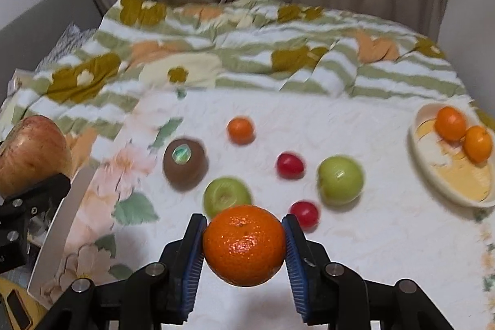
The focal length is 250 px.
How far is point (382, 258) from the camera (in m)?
0.226
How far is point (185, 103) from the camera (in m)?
0.408
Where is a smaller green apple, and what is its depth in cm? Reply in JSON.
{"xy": [226, 192], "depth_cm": 24.6}
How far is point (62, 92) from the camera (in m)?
0.753
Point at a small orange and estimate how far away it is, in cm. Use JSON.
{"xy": [240, 128], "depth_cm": 32.6}
